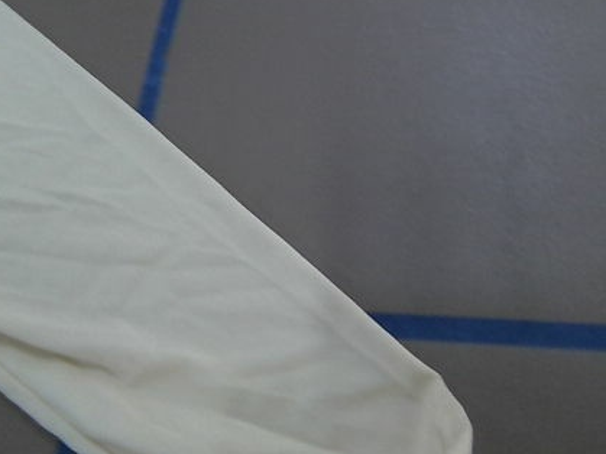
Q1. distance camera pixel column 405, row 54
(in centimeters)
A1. The camera is separated from pixel column 405, row 54 by 31.0 cm.

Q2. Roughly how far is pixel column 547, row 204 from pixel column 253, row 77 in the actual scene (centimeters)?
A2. The segment joining pixel column 547, row 204 and pixel column 253, row 77 has a length of 14.9 cm.

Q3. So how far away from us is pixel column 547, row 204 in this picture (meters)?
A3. Relative to the camera, pixel column 547, row 204 sits at a depth of 0.266 m.

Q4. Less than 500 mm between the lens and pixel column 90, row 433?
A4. yep

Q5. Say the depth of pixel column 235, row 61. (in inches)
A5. The range from the camera to pixel column 235, row 61 is 12.9 in.

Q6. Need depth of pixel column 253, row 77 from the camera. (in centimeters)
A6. Measured from the camera, pixel column 253, row 77 is 32.3 cm away.

